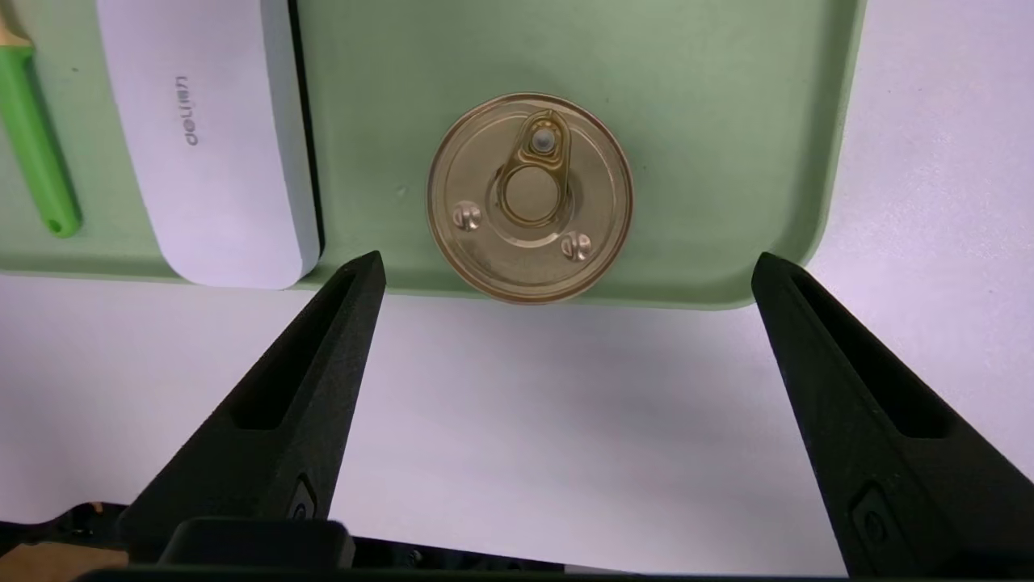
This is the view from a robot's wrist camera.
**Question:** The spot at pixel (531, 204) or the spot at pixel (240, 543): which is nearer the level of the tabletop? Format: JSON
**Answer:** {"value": "spot at pixel (531, 204)"}

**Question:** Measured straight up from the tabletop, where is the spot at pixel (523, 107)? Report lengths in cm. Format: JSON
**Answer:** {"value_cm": 3.5}

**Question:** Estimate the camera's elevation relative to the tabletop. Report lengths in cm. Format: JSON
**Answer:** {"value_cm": 20.0}

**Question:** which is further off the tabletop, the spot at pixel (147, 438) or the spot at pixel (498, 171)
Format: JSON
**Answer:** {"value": "spot at pixel (498, 171)"}

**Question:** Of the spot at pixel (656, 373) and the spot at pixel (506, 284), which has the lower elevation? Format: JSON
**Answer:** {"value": "spot at pixel (656, 373)"}

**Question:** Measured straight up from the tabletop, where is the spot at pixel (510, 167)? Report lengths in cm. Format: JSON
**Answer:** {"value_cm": 3.6}

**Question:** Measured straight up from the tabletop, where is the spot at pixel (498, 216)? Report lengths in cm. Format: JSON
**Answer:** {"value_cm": 3.6}

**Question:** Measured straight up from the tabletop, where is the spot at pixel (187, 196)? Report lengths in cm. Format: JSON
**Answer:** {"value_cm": 3.2}

